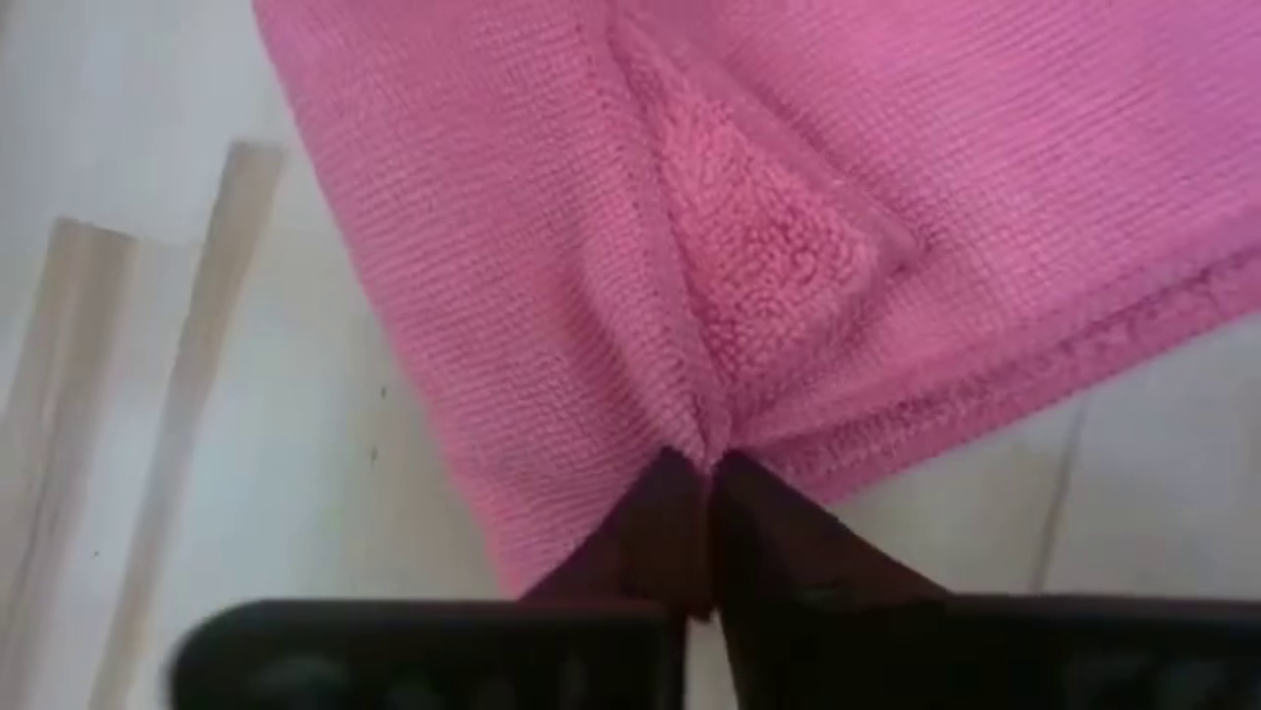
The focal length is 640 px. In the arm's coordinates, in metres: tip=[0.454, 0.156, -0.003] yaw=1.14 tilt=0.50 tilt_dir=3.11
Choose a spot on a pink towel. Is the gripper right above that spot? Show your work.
Pink towel: pixel (785, 229)
Where the gripper would land: (696, 465)
Gap right in the picture ≈ 0.016 m
Gap up in the picture ≈ 0.038 m
Picture right, in the arm's axes = (cos(yaw), sin(yaw)) = (cos(1.14), sin(1.14)) = (0.418, 0.909)
Picture up, in the arm's axes = (-sin(yaw), cos(yaw)) = (-0.909, 0.418)
Move = gap right · picture right + gap up · picture up = 0.016 · (0.418, 0.909) + 0.038 · (-0.909, 0.418) = (-0.028, 0.030) m
New position = tip + move = (0.454, 0.156) + (-0.028, 0.030) = (0.426, 0.186) m
Distance to move = √((-0.028)² + 0.030²) = 0.041 m
Lined up (within 0.02 m)? 0.041 ≥ 0.02, so no
